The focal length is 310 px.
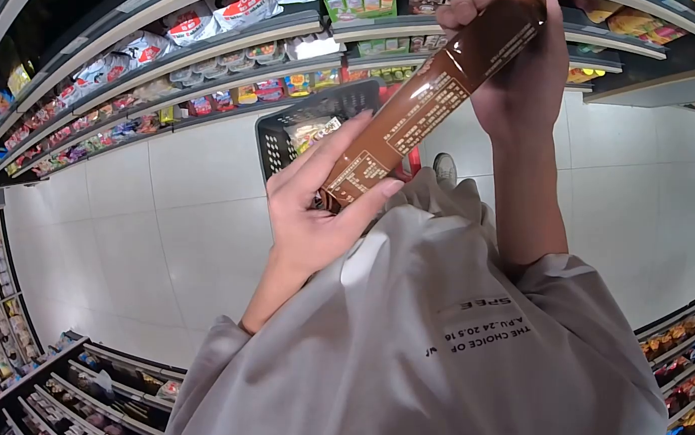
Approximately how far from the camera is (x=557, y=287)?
0.265 meters

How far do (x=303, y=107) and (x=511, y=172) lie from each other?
893mm

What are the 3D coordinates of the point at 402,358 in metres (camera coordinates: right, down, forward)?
(0.043, 0.114, 0.229)

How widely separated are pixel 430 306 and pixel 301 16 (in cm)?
65.6

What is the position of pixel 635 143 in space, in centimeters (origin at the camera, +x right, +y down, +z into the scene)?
(178.2, -44.6, 125.0)

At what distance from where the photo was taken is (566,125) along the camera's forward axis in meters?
1.203

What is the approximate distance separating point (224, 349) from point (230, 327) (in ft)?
0.106

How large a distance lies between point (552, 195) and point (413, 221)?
166 millimetres

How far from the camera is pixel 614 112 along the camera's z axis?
3.932ft

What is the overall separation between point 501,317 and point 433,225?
0.166 m

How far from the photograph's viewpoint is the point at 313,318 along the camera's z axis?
11.30 inches

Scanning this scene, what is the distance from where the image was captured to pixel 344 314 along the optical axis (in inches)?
11.35

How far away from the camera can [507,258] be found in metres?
0.322

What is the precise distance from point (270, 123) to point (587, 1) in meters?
1.110

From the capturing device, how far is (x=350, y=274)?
0.331 meters

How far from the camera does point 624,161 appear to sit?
1.272 m

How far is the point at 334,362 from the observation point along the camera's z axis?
235 mm

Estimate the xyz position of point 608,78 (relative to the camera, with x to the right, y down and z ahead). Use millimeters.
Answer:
(1180, -624, 918)
